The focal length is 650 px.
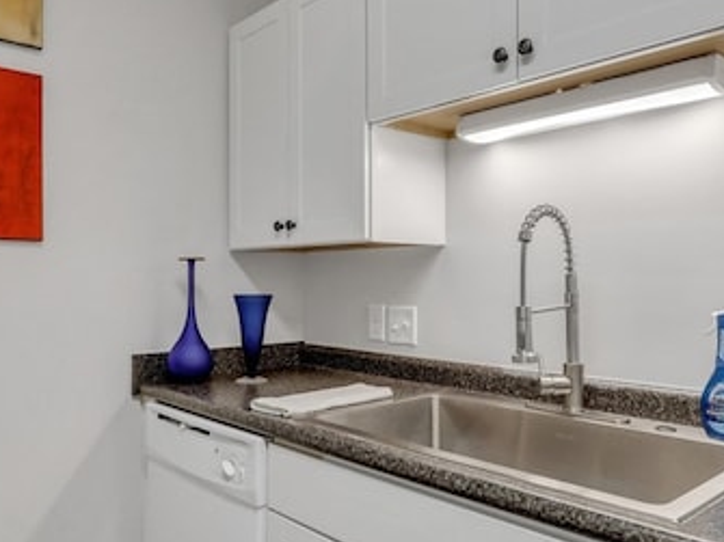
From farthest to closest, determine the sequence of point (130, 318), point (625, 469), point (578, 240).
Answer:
point (130, 318)
point (578, 240)
point (625, 469)

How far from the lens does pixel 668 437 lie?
4.39 feet

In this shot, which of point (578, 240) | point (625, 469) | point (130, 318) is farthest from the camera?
point (130, 318)

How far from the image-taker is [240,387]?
1.91 meters

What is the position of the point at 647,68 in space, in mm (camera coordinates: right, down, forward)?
(576, -410, 1335)

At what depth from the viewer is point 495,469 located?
1086mm

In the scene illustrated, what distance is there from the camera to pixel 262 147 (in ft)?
6.80

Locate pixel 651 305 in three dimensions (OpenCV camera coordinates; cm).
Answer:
(67, 8, 152)

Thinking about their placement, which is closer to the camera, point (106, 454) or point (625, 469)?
point (625, 469)

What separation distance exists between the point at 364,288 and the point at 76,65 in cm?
111

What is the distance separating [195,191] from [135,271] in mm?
338

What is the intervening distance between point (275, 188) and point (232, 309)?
1.53 feet

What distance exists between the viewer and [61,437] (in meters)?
1.82

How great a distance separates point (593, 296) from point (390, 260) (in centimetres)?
70

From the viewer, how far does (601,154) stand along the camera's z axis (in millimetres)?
1611

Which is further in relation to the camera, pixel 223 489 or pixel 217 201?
pixel 217 201

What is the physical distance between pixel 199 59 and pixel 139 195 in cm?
52

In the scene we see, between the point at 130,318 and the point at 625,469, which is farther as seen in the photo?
the point at 130,318

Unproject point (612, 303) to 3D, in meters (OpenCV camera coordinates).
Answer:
(0.61, 0.08, 1.59)

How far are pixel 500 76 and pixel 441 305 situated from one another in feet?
2.47

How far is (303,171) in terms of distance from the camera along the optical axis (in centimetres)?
191

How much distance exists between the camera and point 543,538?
3.19ft

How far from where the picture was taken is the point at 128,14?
198cm
